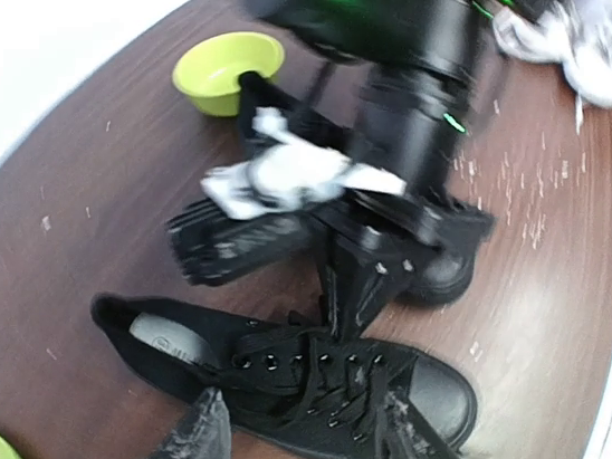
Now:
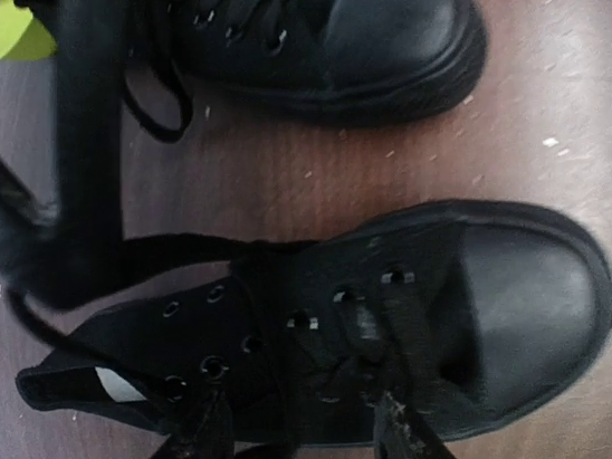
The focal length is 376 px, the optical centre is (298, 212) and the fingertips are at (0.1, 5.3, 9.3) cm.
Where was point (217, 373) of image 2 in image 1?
[271, 366]
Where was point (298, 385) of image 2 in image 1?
[308, 393]
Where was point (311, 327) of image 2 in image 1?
[331, 365]
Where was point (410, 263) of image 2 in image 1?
[389, 358]
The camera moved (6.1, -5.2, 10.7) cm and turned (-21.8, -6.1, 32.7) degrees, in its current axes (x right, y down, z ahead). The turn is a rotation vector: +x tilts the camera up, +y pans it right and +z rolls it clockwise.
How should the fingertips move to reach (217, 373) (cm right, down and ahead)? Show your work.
In image 1: (271, 366)
Lens distortion: significant, but it mostly cancels in the depth
Corrected for the turn = (271, 366) rotated by (21.8, 6.1, -32.7) degrees = (353, 203)
Disparity in y = 203 - 373 = -170 px
Pixels from centre = 203 - 212 = -9 px
Depth = (focal length × move down - pixels from centre × move ahead) / disparity = (376 × (-5.2) - (-9) × 10.7) / (-170) = (-1955.2 - (-96.3)) / (-170) = -1858.9 / (-170) = 10.9 cm
Right of the camera ≈ -2.6 cm
Down from the camera ≈ 5.0 cm
From the fingertips = (right, down, depth) - fingertips = (-2.6, 5.0, 10.9) - (0.1, 5.3, 9.3) = (-2.7, -0.3, 1.6) cm
Would the fingertips close on that exact spot? no
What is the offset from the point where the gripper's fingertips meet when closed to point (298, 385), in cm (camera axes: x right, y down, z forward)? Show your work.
In image 1: (308, 393)
Lens distortion: significant, but it mostly cancels in the depth
Corrected for the turn = (308, 393) rotated by (21.8, 6.1, -32.7) degrees = (396, 205)
Disparity in y = 205 - 385 = -180 px
Pixels from centre = 205 - 212 = -7 px
Depth = (focal length × move down - pixels from centre × move ahead) / disparity = (376 × (-5.2) - (-7) × 10.7) / (-180) = (-1955.2 - (-74.9)) / (-180) = -1880.3 / (-180) = 10.4 cm
Right of the camera ≈ 0.0 cm
Down from the camera ≈ 5.2 cm
From the fingertips = (right, down, depth) - fingertips = (0.0, 5.2, 10.4) - (0.1, 5.3, 9.3) = (-0.1, -0.1, 1.1) cm
Would the fingertips close on that exact spot? maybe
